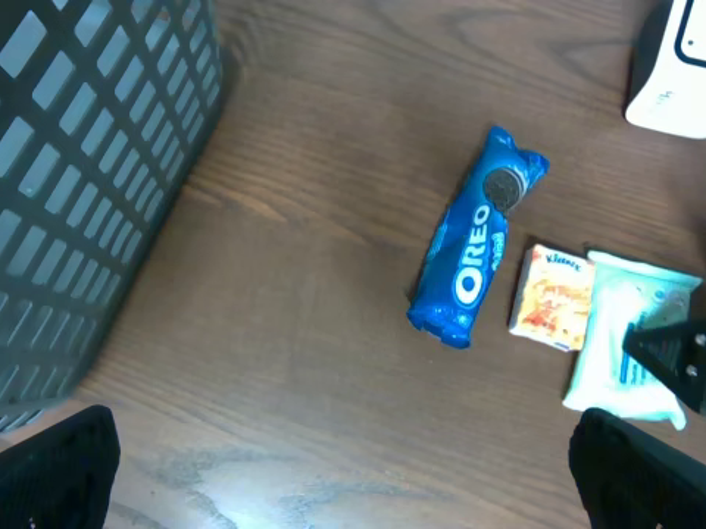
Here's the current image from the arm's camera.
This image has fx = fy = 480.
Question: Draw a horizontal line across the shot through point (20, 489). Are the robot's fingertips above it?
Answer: Yes.

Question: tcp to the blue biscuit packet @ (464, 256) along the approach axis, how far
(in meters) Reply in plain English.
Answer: Counting only the direction the gripper points, the blue biscuit packet @ (464, 256) is ahead of the jaw tips by 0.273 m.

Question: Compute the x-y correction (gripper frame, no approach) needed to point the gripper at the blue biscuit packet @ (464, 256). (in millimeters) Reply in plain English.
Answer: The in-plane displacement from the gripper axis to the blue biscuit packet @ (464, 256) amounts to 97 mm right and 89 mm down.

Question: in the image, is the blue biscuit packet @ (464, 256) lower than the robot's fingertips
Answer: No.

